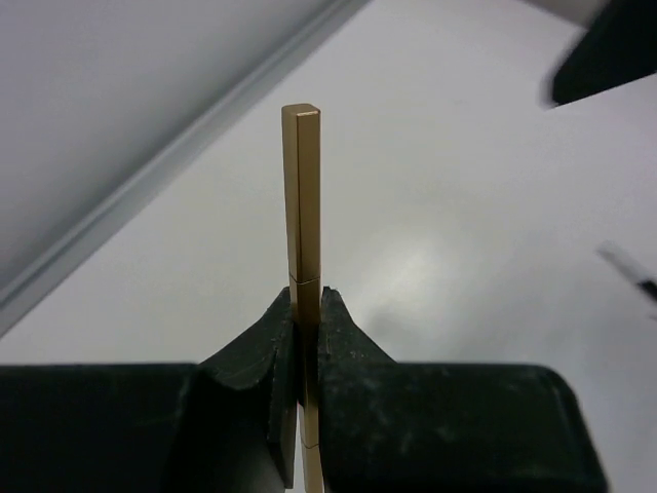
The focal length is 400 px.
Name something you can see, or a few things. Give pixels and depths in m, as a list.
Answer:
- stick [301, 185]: 0.086 m

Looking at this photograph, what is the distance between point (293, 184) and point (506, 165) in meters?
0.50

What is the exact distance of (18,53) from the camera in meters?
0.34

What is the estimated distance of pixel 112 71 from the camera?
418 mm

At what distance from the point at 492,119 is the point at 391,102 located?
14.1 cm

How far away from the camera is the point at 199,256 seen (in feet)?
1.43

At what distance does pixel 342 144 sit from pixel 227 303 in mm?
245

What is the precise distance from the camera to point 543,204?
49.8 centimetres

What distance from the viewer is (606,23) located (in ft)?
0.55

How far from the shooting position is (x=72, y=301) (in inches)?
15.94

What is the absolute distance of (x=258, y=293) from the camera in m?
0.42

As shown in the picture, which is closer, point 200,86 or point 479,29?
point 200,86

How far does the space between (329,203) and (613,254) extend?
1.131 feet

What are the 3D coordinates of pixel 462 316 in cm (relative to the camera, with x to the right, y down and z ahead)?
(13.9, 7.4, 42.8)

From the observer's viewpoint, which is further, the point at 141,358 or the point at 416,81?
the point at 416,81

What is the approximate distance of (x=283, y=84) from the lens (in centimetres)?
55.0

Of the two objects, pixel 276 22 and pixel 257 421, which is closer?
pixel 257 421

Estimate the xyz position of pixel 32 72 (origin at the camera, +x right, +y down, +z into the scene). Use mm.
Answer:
(-266, -155, 354)
